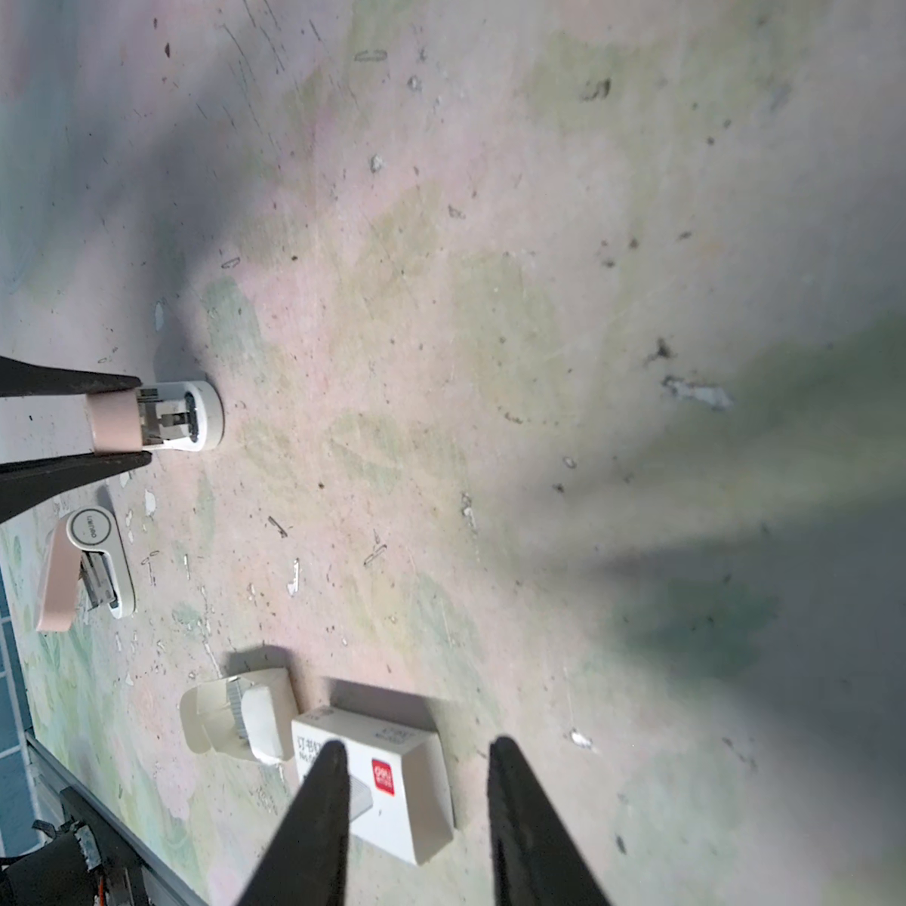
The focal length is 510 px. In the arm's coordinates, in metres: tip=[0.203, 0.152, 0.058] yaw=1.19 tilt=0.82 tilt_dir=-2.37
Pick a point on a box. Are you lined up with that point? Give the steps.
Box: pixel (401, 806)
Where the gripper would land if lowered straight down: (533, 668)
Error right in the image ≈ -0.029 m
Error up in the image ≈ -0.043 m
Image right, in the arm's axes = (cos(yaw), sin(yaw)) = (cos(1.19), sin(1.19)) = (0.372, 0.928)
Image up, in the arm's axes = (-sin(yaw), cos(yaw)) = (-0.928, 0.372)
Move = error right · image right + error up · image up = -0.029 · (0.372, 0.928) + (-0.043) · (-0.928, 0.372) = (0.029, -0.043) m
Target = tip + move = (0.203, 0.152) + (0.029, -0.043) = (0.232, 0.109) m
Distance to move = √(0.029² + (-0.043)²) = 0.052 m
Lined up (within 0.02 m)? 0.052 ≥ 0.02, so no
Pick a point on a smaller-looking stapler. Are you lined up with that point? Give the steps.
Smaller-looking stapler: pixel (84, 561)
Where the gripper would land if lowered straight down: (533, 668)
Error right in the image ≈ -0.288 m
Error up in the image ≈ -0.034 m (as if seen from straight overhead; perspective puts the point's pixel above the landing spot)
Image right, in the arm's axes = (cos(yaw), sin(yaw)) = (cos(1.19), sin(1.19)) = (0.372, 0.928)
Image up, in the arm's axes = (-sin(yaw), cos(yaw)) = (-0.928, 0.372)
Move = error right · image right + error up · image up = -0.288 · (0.372, 0.928) + (-0.034) · (-0.928, 0.372) = (-0.076, -0.280) m
Target = tip + move = (0.203, 0.152) + (-0.076, -0.280) = (0.127, -0.128) m
Distance to move = √((-0.076)² + (-0.280)²) = 0.290 m
Lined up (within 0.02 m)? 0.290 ≥ 0.02, so no
